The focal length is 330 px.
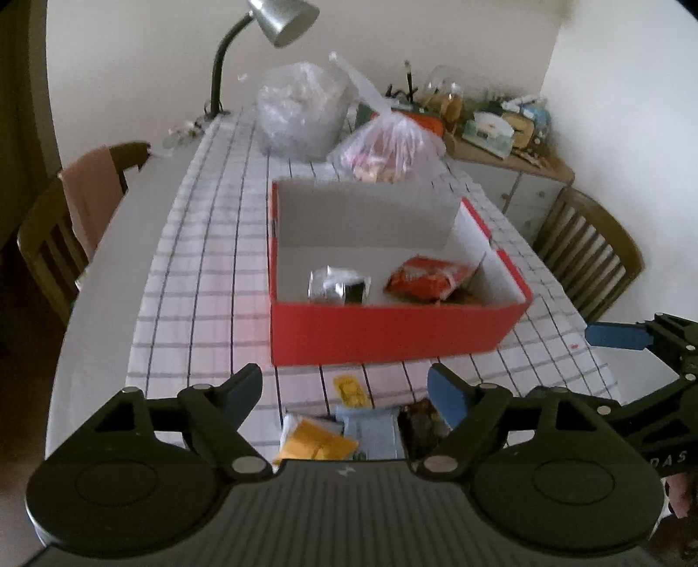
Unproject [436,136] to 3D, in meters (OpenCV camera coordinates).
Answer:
(0.188, -0.320, 0.608)

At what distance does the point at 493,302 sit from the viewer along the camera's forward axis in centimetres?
38.8

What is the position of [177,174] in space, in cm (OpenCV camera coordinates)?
(-34.3, -23.8, 57.5)

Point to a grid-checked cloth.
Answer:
(209, 271)

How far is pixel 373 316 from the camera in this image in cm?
27.8

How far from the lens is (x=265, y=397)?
306 mm

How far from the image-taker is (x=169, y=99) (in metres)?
0.774

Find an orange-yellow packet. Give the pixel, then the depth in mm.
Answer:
[316,442], 245 mm

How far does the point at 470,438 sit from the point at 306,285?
364 millimetres

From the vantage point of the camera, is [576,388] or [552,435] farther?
[576,388]

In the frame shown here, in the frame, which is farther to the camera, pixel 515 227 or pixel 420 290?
pixel 515 227

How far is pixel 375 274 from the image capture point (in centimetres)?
45.8

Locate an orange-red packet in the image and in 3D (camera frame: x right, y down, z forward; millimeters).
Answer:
[430,277], at (101, -16, 380)

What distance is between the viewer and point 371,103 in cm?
53.1

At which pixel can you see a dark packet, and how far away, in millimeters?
(423, 421), 278 millimeters

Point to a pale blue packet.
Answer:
(373, 429)

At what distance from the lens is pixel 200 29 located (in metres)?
0.648

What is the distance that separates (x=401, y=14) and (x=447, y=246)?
2.721ft

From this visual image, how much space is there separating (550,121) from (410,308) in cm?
129.3

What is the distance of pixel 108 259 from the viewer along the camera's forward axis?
1.288 ft

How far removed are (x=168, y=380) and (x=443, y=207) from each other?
42.8 centimetres

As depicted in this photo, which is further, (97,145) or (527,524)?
(97,145)

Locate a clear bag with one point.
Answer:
[301, 114]
